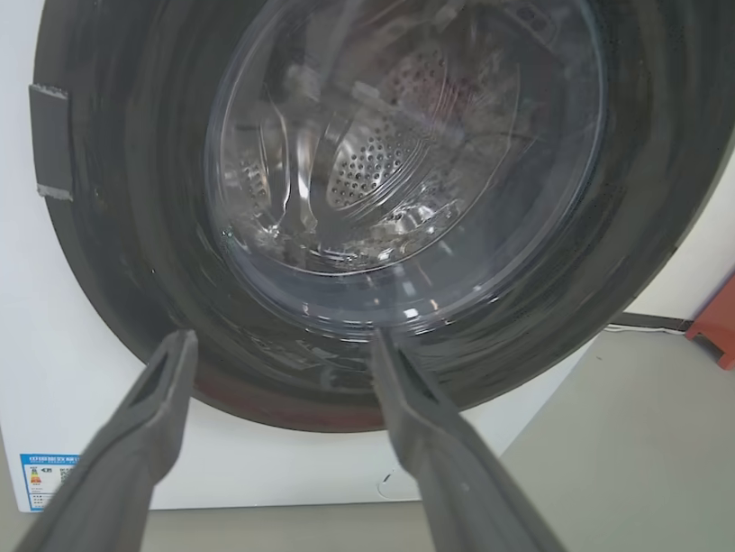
Query: How far is the surface at <239, 357> located from the surface at <692, 548>?
[1] 18 inches
[2] 6 inches
[3] 10 inches
[4] 31 inches
Result: 4
Query: Is the distance from the camera to the surface at <19, 327> smaller than the distance from the camera to the surface at <267, 465>?
[1] No
[2] Yes
Result: 2
Query: What's the depth of the surface at <438, 290> in this frame?
[1] 17 inches
[2] 3 inches
[3] 8 inches
Result: 1
Query: how far behind the surface at <430, 288>, depth-wise, is the surface at <692, 548>?
[1] 24 inches
[2] 12 inches
[3] 8 inches
[4] 17 inches
Result: 2
Query: For this image, is the surface at <239, 357> less than 30 inches away from the camera?
[1] No
[2] Yes
Result: 2
Query: how far away is the surface at <499, 283> from the camera in this shot
[1] 36 inches
[2] 17 inches
Result: 2
